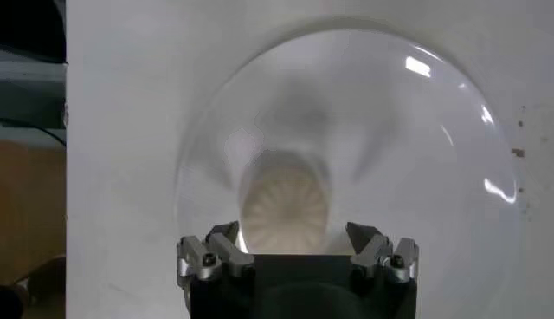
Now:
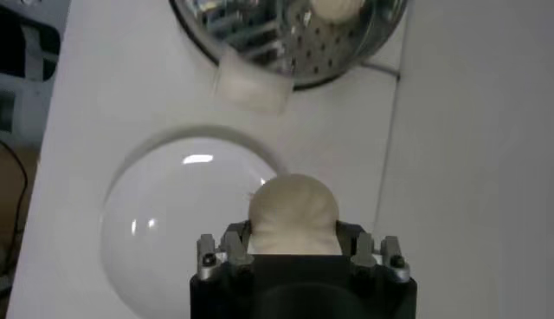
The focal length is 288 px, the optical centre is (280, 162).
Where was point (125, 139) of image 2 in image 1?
[196, 64]
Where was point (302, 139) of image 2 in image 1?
[492, 23]
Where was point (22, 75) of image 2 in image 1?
[67, 60]
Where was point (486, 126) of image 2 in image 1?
out of view
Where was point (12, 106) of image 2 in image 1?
[64, 98]
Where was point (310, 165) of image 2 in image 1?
[512, 68]
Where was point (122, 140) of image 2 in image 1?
[191, 67]
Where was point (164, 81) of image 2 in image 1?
out of view
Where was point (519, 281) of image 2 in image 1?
out of view
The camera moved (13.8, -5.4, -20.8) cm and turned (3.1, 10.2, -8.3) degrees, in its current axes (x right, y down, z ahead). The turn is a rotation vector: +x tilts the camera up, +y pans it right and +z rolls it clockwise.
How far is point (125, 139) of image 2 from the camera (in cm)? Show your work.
Match in image 1: (196, 64)
Lens distortion: small
With the camera's turn undone = (196, 64) rotated by (-3.1, -10.2, 8.3) degrees = (154, 60)
Shift in y = 60 - 139 = -79 px
Pixels from centre = 60 - 162 = -102 px
Depth = (focal length * move down - pixels from centre * move ahead) / shift = (288 * (-5.4) - (-102) * (-20.8)) / (-79) = (-1555.2 - 2121.6) / (-79) = -3676.8 / (-79) = 46.5 cm
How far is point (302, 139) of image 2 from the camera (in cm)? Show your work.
Match in image 1: (492, 23)
Lens distortion: small
With the camera's turn undone = (492, 23) rotated by (-3.1, -10.2, 8.3) degrees = (432, 80)
Shift in x = 432 - 302 = 130 px
Pixels from centre = 432 - 280 = 152 px
Depth = (focal length * move right - pixels from centre * move ahead) / shift = (288 * 13.8 - 152 * (-20.8)) / 130 = (3974.4 - (-3161.6)) / 130 = 7136 / 130 = 54.9 cm
